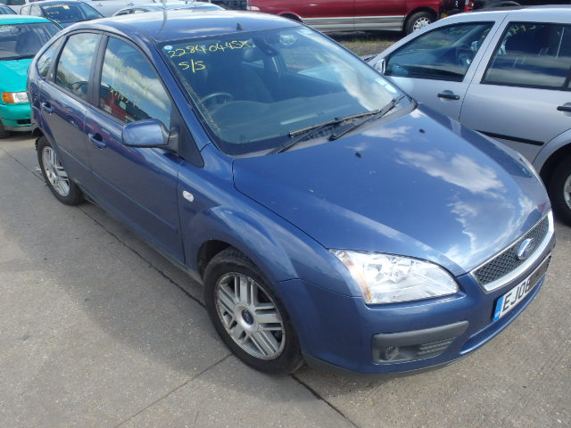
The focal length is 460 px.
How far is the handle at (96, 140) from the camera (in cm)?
283.5
